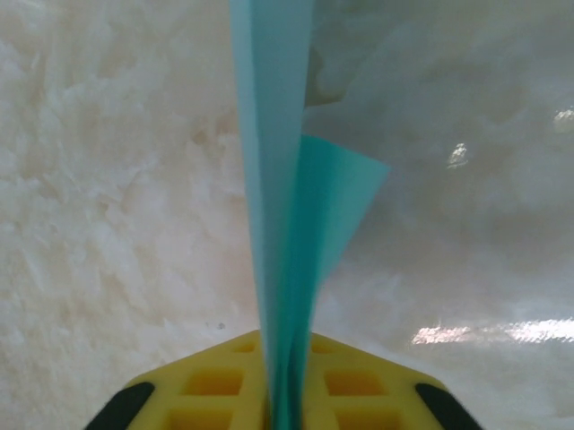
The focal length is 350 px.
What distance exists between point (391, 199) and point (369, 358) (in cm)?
7.6

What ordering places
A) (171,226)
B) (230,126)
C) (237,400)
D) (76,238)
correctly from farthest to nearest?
(76,238) > (171,226) > (230,126) > (237,400)

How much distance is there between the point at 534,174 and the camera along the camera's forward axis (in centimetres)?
11.1

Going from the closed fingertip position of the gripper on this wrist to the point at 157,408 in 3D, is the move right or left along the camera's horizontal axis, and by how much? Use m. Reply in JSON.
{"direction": "left", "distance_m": 0.021}

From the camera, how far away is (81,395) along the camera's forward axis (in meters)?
0.30

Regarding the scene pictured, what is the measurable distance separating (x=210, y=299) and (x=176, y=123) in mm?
97

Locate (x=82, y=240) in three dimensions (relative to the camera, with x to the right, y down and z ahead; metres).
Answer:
(-0.140, 0.016, 0.247)

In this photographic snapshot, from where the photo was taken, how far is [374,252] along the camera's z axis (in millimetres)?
144

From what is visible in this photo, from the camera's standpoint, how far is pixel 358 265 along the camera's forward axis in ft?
0.49

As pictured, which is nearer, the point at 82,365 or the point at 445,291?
the point at 445,291

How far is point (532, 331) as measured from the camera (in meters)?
0.12

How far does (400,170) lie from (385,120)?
0.064 feet

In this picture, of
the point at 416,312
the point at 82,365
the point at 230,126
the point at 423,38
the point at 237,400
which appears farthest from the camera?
the point at 82,365

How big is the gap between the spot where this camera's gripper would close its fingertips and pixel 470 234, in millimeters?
78

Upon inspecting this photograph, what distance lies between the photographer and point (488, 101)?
113 millimetres

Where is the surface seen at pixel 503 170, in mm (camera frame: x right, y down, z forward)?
(73, -16, 115)

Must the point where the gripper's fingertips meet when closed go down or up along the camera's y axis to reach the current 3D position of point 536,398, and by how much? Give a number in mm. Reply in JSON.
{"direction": "down", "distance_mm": 30}

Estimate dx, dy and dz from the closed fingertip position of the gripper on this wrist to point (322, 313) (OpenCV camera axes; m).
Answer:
(0.018, 0.010, 0.069)

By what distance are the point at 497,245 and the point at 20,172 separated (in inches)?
12.43

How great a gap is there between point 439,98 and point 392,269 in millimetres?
66

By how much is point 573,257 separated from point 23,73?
0.32 meters

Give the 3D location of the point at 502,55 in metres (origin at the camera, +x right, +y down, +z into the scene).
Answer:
(0.069, -0.051, 0.109)

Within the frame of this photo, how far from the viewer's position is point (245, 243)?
0.17 m

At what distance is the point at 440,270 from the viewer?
13.3 centimetres

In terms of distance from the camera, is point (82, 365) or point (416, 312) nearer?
point (416, 312)

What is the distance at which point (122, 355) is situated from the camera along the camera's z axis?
0.25 metres
